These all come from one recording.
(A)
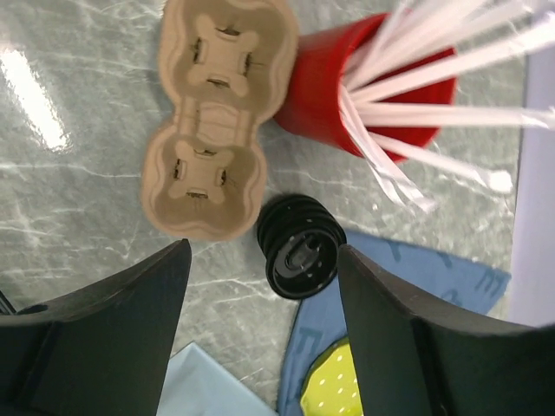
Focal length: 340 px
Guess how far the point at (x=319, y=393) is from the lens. About 536 mm.
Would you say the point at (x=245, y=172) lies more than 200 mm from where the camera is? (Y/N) Y.
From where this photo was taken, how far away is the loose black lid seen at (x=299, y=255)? About 374 mm.
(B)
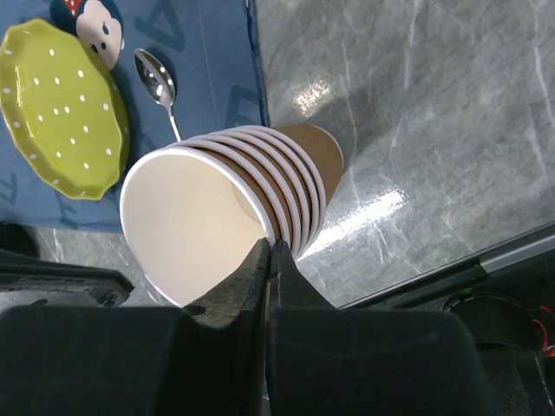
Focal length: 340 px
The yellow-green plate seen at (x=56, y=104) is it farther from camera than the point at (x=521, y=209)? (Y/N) Y.
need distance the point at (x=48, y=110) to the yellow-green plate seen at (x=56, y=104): About 19 mm.
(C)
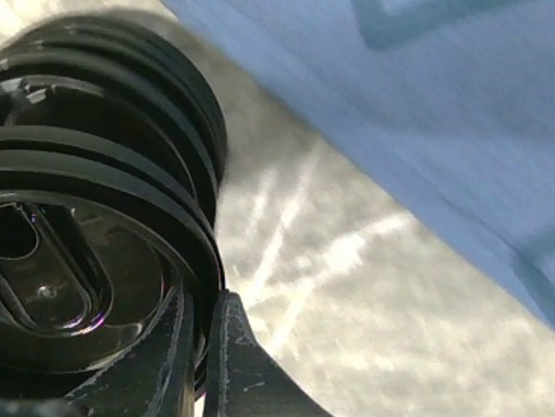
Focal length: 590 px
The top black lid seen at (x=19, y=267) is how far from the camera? About 143 mm.
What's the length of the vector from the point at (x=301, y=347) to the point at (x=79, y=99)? About 159 mm.
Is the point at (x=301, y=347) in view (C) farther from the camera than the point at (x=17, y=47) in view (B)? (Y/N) N.
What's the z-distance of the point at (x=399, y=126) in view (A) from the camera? About 287 mm.
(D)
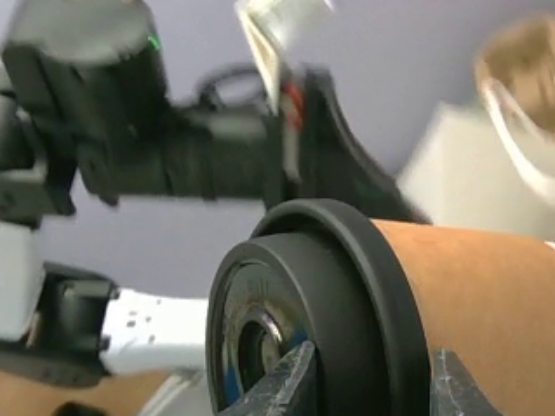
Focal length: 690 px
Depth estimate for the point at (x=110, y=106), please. About 365 mm.
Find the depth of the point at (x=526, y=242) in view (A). About 600 mm.
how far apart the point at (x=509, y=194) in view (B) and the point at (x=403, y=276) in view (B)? About 109 mm.
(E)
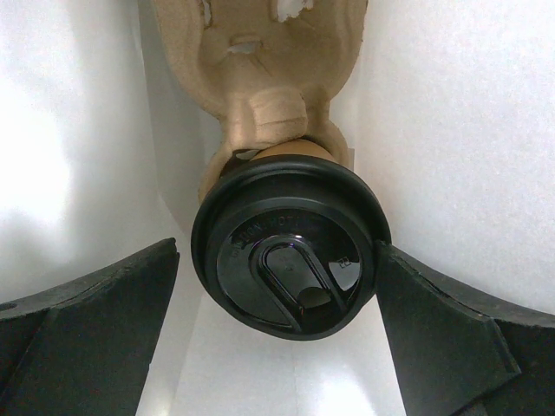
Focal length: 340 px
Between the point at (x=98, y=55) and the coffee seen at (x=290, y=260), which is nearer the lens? The coffee seen at (x=290, y=260).
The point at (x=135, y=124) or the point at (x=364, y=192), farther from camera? The point at (x=135, y=124).
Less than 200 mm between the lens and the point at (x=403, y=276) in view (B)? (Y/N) N.
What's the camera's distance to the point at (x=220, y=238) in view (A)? About 319 mm.
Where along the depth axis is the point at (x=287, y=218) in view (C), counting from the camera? About 237 mm.
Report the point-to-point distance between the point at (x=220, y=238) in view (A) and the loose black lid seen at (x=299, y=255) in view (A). About 99 mm.
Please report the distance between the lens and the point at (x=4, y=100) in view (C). About 154 mm.
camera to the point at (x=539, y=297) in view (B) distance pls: About 254 mm.
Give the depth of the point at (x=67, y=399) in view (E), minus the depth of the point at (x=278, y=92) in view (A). -212 mm.
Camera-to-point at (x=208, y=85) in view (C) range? About 204 mm.
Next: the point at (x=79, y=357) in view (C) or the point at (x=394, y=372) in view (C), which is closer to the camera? The point at (x=79, y=357) in view (C).
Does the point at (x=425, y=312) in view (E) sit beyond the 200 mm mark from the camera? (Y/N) N.
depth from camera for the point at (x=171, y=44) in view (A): About 255 mm.
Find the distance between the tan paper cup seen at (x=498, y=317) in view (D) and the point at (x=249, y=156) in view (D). About 257 mm.
